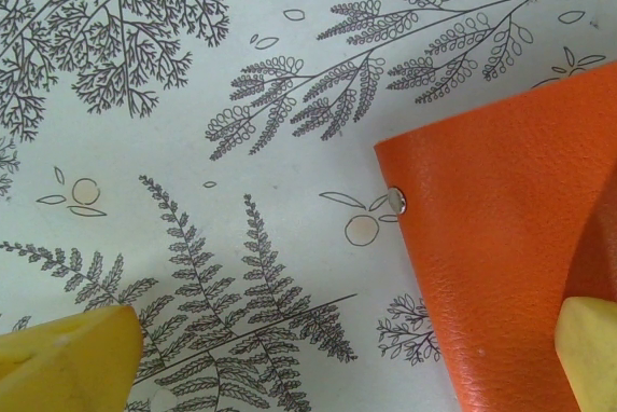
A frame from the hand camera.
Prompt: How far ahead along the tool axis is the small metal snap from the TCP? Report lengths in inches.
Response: 0.6 in

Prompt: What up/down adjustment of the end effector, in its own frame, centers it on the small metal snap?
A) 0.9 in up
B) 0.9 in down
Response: A

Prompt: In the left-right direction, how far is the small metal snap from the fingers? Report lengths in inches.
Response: 0.4 in to the right

